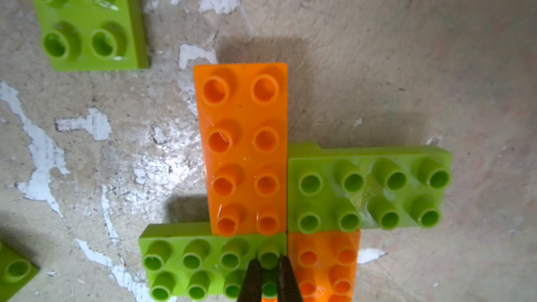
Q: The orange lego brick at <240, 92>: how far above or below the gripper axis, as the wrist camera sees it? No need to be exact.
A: Up 70 millimetres.
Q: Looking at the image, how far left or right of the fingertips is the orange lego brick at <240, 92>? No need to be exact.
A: Left 9 millimetres.
